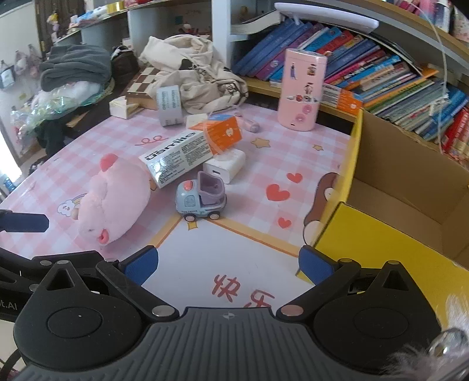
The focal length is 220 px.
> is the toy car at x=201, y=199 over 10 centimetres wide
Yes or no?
no
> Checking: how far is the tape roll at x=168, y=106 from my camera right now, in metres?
Close to 0.381 metres.
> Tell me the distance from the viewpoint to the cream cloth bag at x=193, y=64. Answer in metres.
Depth: 0.434 metres.
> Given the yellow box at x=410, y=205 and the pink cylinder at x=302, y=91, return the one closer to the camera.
The yellow box is closest.
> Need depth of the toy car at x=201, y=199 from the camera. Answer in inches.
Close to 9.8 inches.
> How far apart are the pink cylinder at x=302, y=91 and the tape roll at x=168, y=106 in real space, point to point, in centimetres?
Around 25.4 centimetres, point to point.
